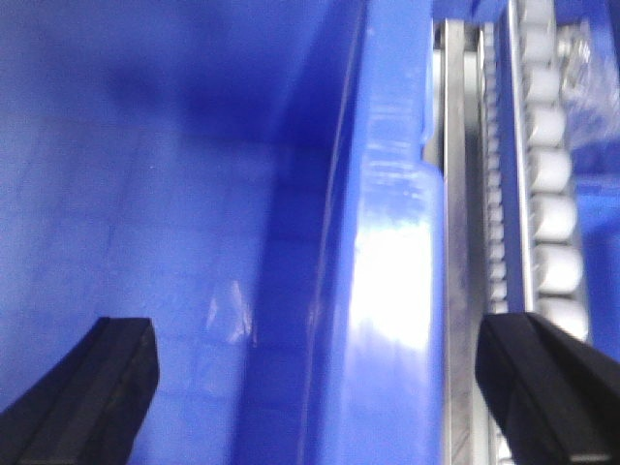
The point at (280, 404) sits 25 cm from the camera.
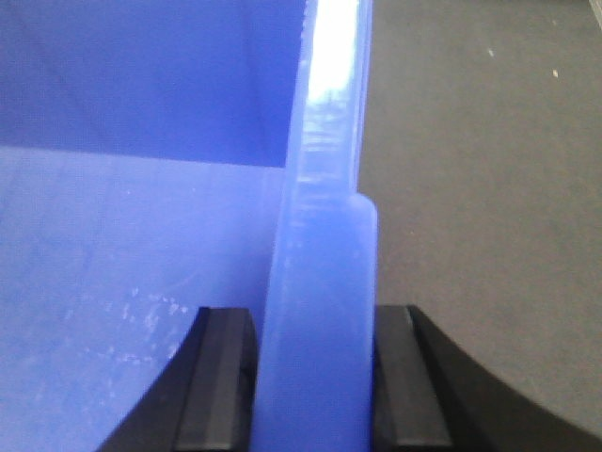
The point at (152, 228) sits 29 cm from the camera.
